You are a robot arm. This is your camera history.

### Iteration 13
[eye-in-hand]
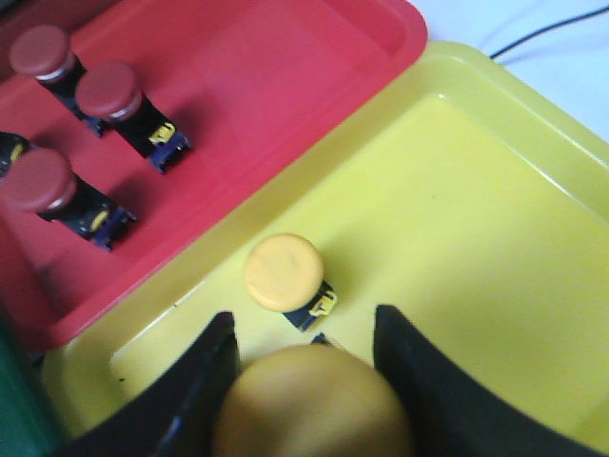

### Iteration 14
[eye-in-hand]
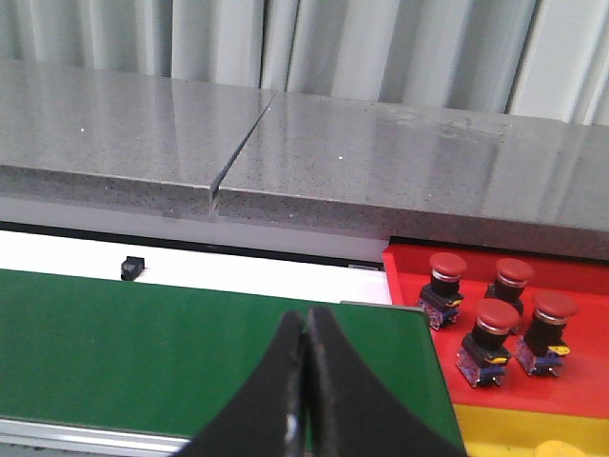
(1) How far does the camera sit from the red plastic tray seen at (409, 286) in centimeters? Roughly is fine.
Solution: 57 cm.
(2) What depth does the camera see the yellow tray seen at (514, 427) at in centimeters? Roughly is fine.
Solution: The depth is 37 cm.
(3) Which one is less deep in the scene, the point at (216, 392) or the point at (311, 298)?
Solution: The point at (216, 392) is in front.
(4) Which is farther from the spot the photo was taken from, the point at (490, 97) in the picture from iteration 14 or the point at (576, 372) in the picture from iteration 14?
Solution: That would be the point at (490, 97) in the picture from iteration 14.
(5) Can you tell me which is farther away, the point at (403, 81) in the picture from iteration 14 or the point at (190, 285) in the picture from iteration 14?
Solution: The point at (403, 81) in the picture from iteration 14 is the farther one.
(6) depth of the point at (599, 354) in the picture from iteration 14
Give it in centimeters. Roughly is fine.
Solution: Its depth is about 48 cm.
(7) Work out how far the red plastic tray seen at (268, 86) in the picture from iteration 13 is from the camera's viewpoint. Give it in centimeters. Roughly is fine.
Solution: Roughly 35 cm.
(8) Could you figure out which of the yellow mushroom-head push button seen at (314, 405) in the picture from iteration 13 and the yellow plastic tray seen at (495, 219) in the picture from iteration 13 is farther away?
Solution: The yellow plastic tray is more distant.
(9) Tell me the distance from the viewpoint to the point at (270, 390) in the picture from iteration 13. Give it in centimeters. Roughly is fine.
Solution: Its depth is about 9 cm.
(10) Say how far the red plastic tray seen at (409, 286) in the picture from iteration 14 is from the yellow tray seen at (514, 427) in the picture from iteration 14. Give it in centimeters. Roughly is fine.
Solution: ~22 cm
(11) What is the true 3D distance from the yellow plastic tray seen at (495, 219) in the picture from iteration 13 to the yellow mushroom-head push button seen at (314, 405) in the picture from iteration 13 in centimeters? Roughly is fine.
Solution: Somewhere around 23 cm.
